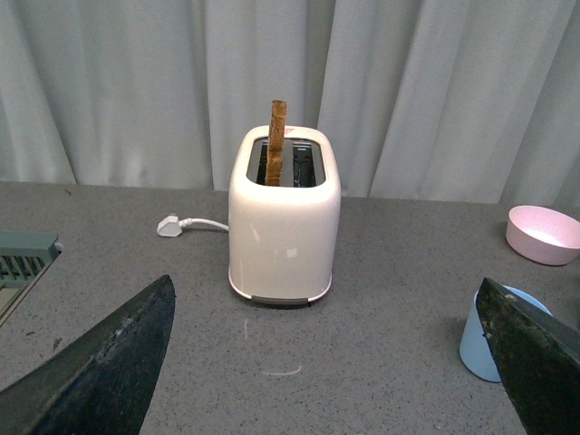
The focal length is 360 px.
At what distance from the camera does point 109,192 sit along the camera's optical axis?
0.693 m

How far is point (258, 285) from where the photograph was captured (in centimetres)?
44.2

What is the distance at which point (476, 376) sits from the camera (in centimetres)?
39.8

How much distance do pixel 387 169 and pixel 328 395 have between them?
1.456ft

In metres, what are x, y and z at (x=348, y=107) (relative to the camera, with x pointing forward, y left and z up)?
(0.619, -0.101, 0.197)

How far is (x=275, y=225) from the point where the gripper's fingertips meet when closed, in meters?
0.295

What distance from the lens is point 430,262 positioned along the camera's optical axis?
1.847 feet

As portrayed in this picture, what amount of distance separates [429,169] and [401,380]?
434mm

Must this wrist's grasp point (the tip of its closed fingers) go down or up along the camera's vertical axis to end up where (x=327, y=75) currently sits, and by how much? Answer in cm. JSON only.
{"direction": "up", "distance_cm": 25.6}

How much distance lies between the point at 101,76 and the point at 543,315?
0.708m

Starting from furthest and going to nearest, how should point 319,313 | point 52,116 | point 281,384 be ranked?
point 52,116, point 319,313, point 281,384

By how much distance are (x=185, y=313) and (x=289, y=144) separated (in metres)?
0.262

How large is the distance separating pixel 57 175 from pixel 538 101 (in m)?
0.906

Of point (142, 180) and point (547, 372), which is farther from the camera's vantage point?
point (142, 180)

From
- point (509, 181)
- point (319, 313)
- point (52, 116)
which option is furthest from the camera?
point (509, 181)

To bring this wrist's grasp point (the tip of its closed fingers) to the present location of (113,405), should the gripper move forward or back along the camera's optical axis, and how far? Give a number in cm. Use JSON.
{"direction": "back", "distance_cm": 3.0}

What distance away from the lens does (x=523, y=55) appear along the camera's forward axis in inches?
22.39

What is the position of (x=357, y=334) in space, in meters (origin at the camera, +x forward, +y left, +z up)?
(0.439, -0.083, -0.136)

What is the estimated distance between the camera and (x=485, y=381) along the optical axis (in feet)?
1.293

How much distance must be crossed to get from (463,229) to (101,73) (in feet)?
2.256

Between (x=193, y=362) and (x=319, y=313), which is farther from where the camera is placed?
(x=319, y=313)

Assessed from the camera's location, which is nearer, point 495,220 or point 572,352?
point 572,352

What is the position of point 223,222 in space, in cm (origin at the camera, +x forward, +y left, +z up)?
(62.6, 11.4, 0.0)

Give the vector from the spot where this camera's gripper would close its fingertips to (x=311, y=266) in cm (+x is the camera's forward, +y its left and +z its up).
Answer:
(33.0, -1.6, -3.4)

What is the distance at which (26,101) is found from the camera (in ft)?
2.014

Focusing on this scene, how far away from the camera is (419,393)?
37.8cm

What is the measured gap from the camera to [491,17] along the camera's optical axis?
1.783ft
